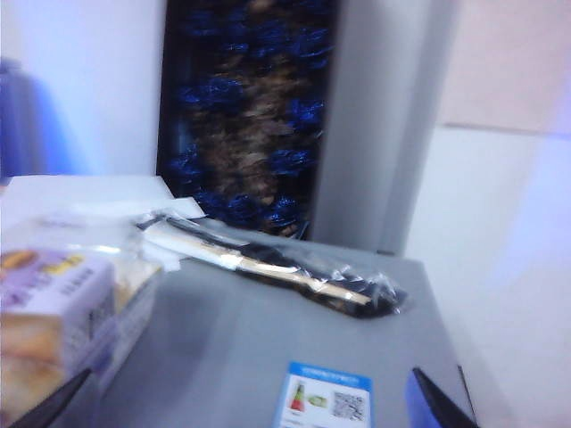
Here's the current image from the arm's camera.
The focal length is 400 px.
Gripper fingertips — closer to the snack box at (62,311) or the blue-bordered sticker at (326,398)? Answer: The snack box.
